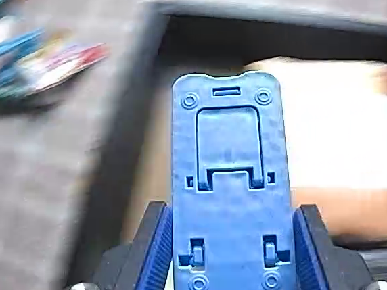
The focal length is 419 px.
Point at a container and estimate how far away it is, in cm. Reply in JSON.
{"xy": [123, 129], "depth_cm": 23.7}
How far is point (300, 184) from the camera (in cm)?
20.8
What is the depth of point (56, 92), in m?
0.305
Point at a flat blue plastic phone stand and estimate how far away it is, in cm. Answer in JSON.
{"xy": [229, 190], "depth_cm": 12.7}
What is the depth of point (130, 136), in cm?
25.0
